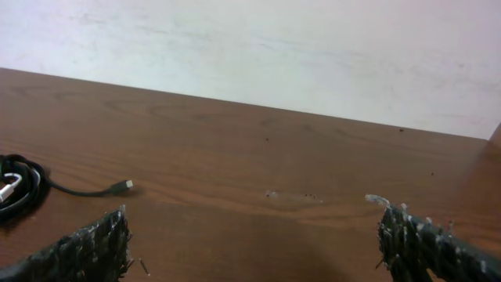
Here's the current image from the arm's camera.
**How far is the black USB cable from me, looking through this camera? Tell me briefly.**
It's roughly 291 millimetres from the lens.

